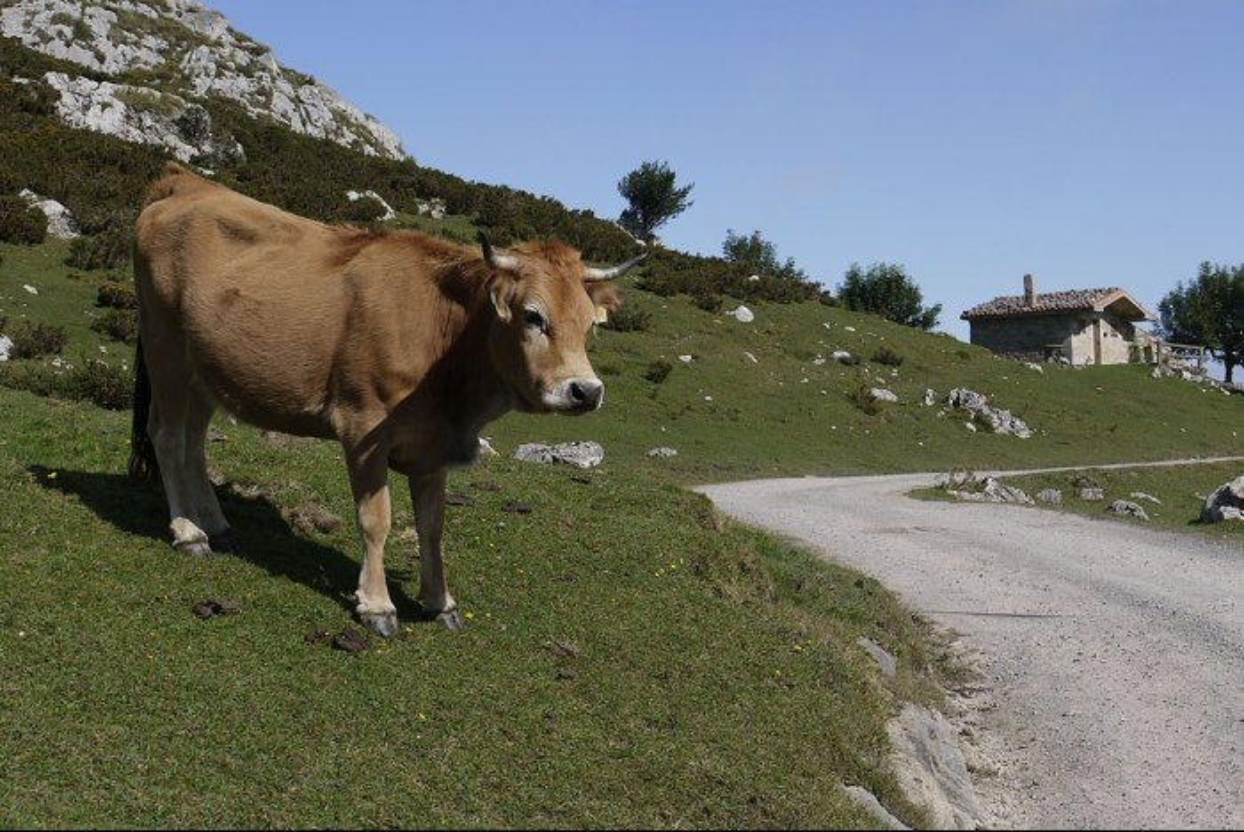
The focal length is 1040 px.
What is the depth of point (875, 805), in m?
5.55
